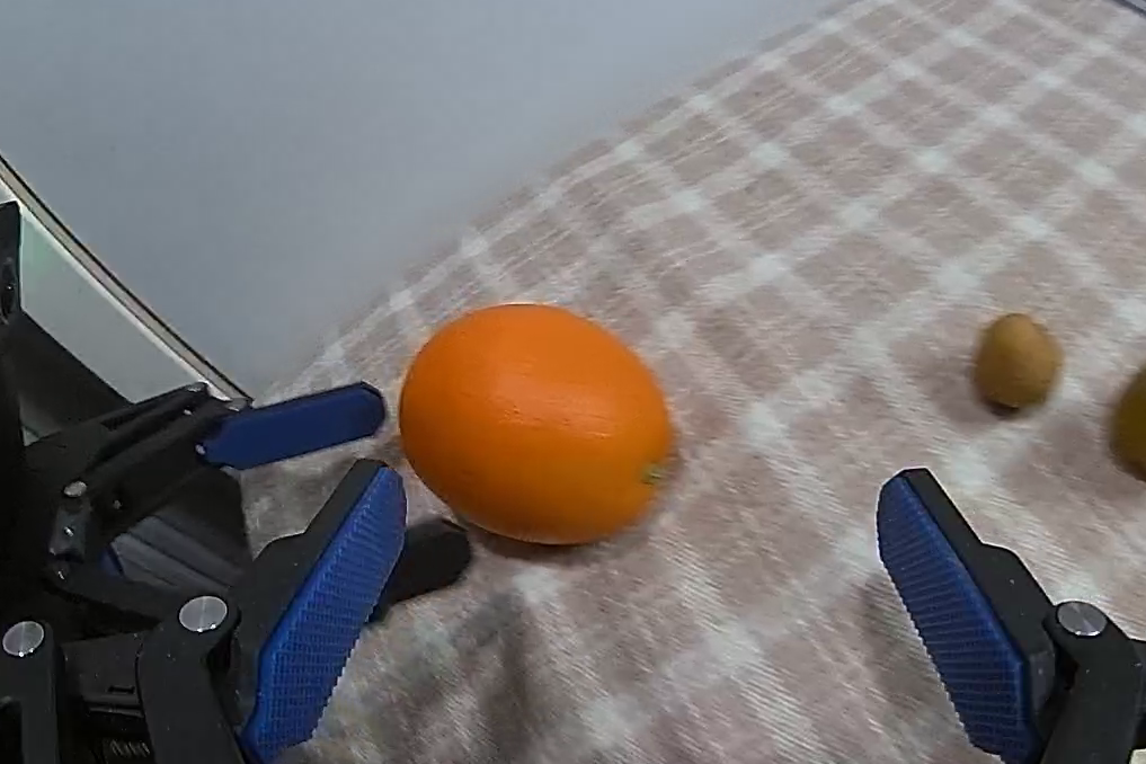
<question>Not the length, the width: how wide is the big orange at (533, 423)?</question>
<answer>about 71 millimeters</answer>
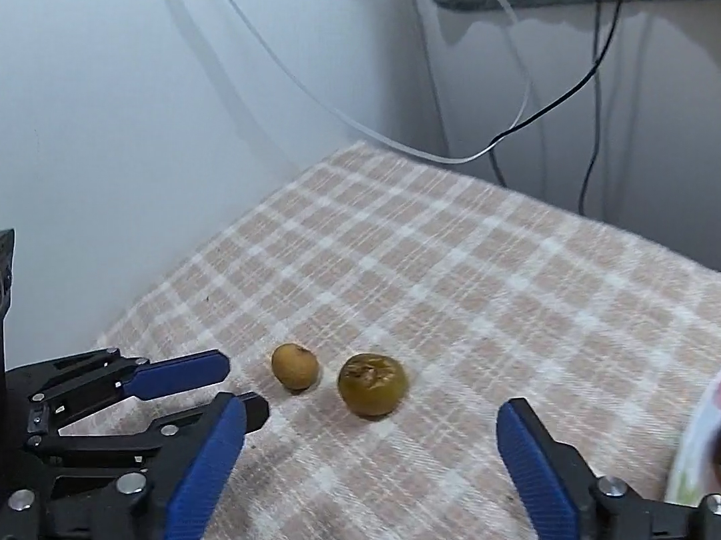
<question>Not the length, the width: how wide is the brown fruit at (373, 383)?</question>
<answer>about 35 millimeters</answer>
